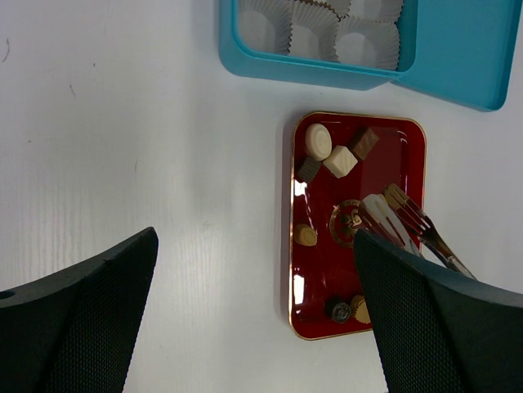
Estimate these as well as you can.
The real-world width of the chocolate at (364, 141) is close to 2.2 centimetres.
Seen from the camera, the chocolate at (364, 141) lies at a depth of 34.2 centimetres.
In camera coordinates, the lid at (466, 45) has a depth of 39.7 centimetres.
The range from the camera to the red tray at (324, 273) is 35.6 centimetres.
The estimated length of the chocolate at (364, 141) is 3.4 centimetres.
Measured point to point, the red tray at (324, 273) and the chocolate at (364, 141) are 15.1 centimetres apart.
